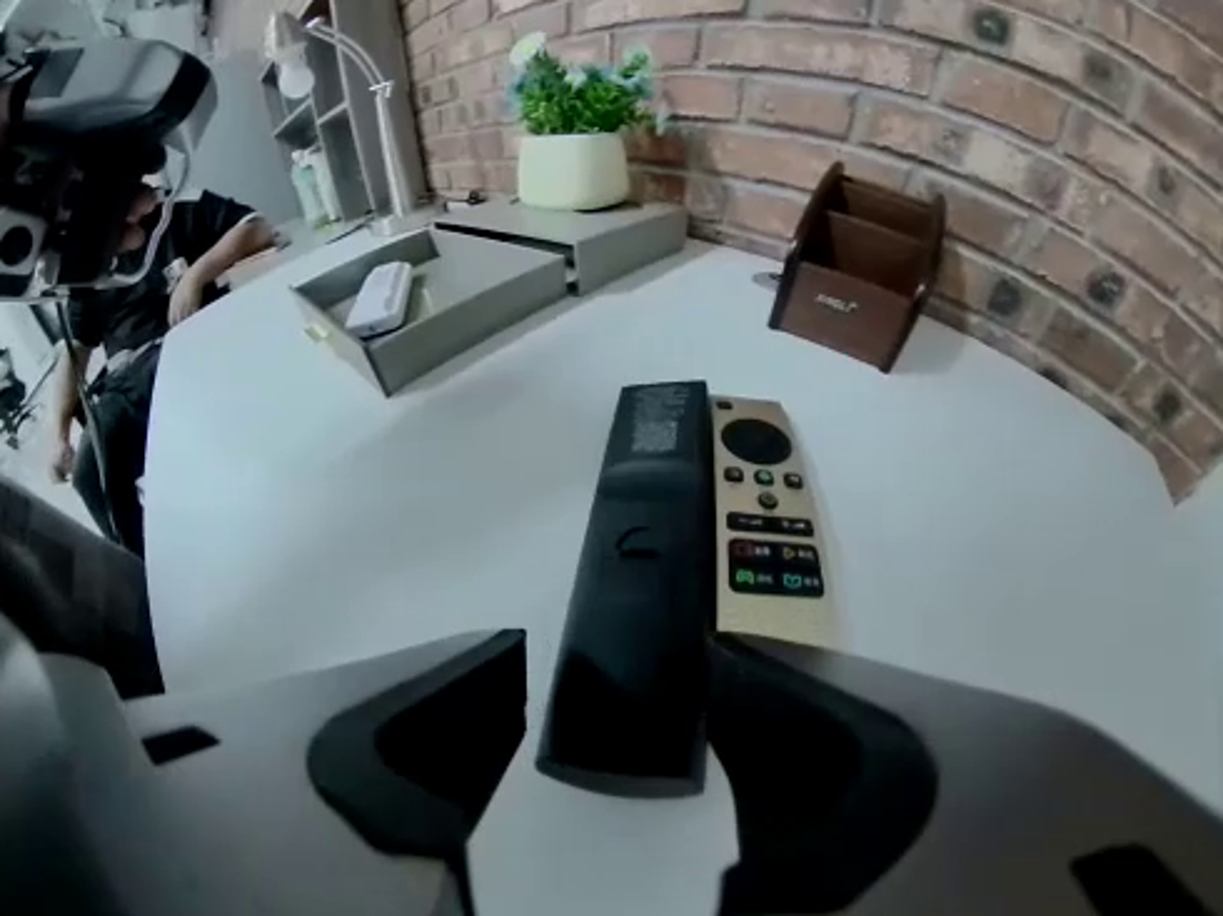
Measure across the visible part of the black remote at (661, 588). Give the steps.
Real size ≈ 4.4 cm
Opposite edges: (576, 582), (715, 593)
Size in pixels = √((715 − 576)² + (593 − 582)²) = 139 px
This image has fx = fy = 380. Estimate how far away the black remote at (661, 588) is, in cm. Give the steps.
Depth = focal length × real size ÷ size in pixels = 380 × 4.4 ÷ 139 = 12.0 cm
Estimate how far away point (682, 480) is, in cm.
14.6
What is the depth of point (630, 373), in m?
0.244
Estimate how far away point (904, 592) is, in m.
0.138
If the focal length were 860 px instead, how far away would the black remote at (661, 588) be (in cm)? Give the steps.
Depth = focal length × real size ÷ size in pixels = 860 × 4.4 ÷ 139 = 27.2 cm
